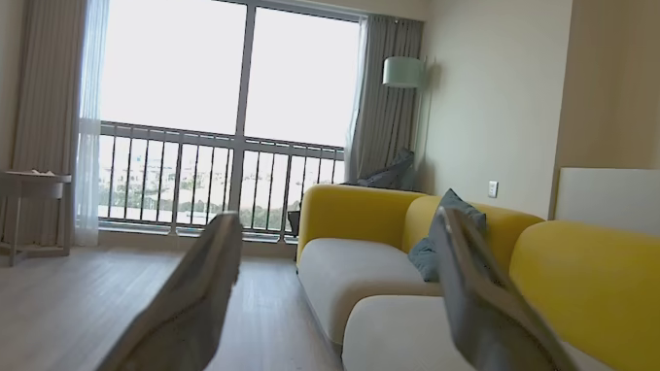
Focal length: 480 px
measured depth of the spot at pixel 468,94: 283.2 cm.
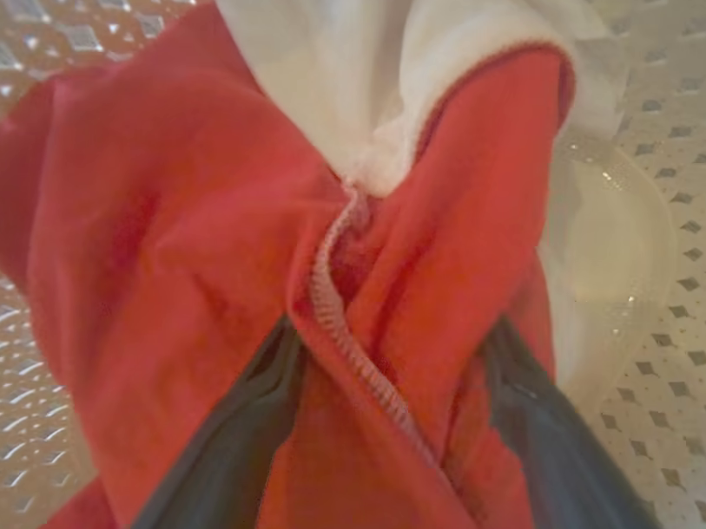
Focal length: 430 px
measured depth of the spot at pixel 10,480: 17.0 cm.
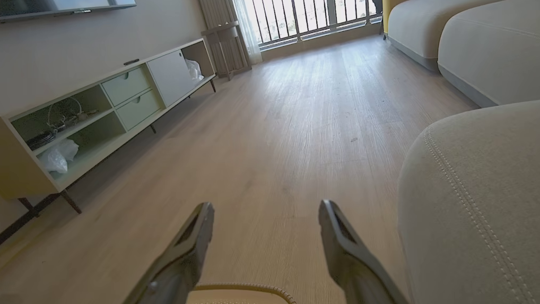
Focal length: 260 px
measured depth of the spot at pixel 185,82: 209.0 cm.
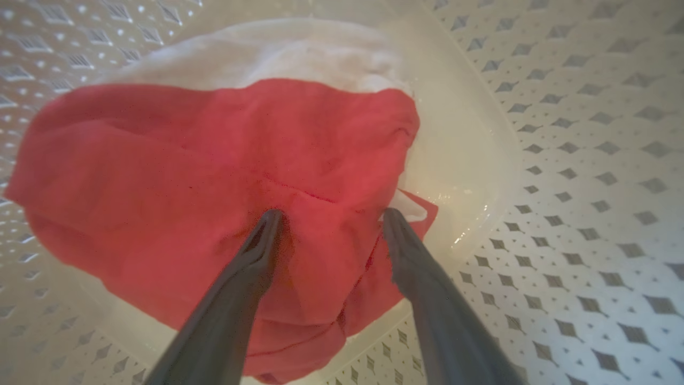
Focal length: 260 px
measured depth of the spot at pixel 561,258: 11.4 cm.
